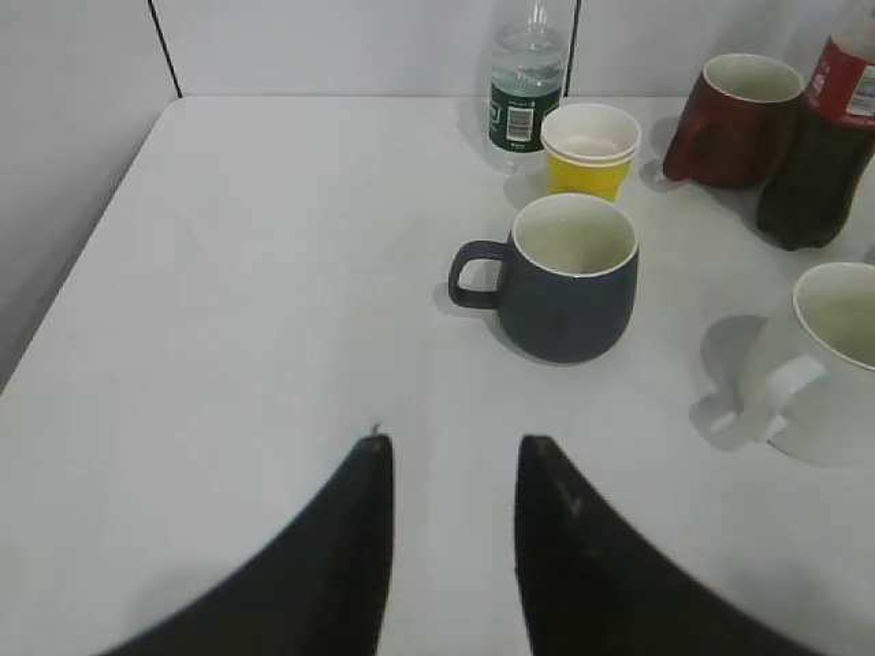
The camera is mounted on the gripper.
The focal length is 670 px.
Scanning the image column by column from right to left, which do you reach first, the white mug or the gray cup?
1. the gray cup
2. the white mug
2
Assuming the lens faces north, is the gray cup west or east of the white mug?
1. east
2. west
2
